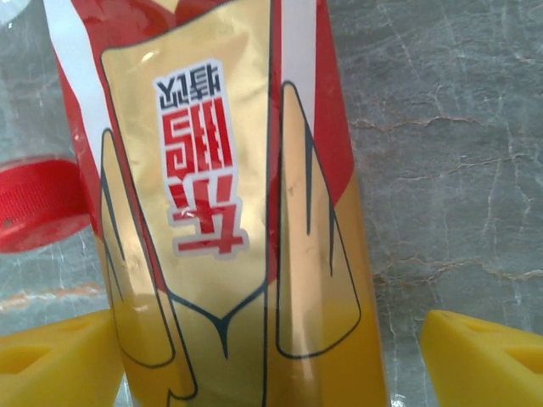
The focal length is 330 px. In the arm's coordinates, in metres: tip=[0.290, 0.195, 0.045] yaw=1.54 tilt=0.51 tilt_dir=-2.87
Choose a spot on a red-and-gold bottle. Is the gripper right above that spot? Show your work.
Red-and-gold bottle: pixel (246, 220)
Going straight down, the gripper lands at: (276, 325)
Gap right in the image ≈ -0.002 m
Gap up in the image ≈ 0.030 m
Image right, in the arm's axes = (cos(yaw), sin(yaw)) = (cos(1.54), sin(1.54)) = (0.031, 1.000)
Image up, in the arm's axes = (-sin(yaw), cos(yaw)) = (-1.000, 0.031)
Move = gap right × image right + gap up × image up = -0.002 × (0.031, 1.000) + 0.030 × (-1.000, 0.031) = (-0.030, -0.001) m
New position = tip + move = (0.290, 0.195) + (-0.030, -0.001) = (0.260, 0.194) m
Length of the move = √((-0.030)² + (-0.001)²) = 0.030 m
Lined up (within 0.02 m)? 0.030 ≥ 0.02, so no
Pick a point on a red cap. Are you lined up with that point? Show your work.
Red cap: pixel (38, 203)
Going straight down, the gripper lands at: (276, 325)
Gap right in the image ≈ -0.069 m
Gap up in the image ≈ 0.034 m
Image right, in the arm's axes = (cos(yaw), sin(yaw)) = (cos(1.54), sin(1.54)) = (0.031, 1.000)
Image up, in the arm's axes = (-sin(yaw), cos(yaw)) = (-1.000, 0.031)
Move = gap right × image right + gap up × image up = -0.069 × (0.031, 1.000) + 0.034 × (-1.000, 0.031) = (-0.036, -0.068) m
New position = tip + move = (0.290, 0.195) + (-0.036, -0.068) = (0.254, 0.127) m
Length of the move = √((-0.036)² + (-0.068)²) = 0.077 m
Lined up (within 0.02 m)? 0.077 ≥ 0.02, so no
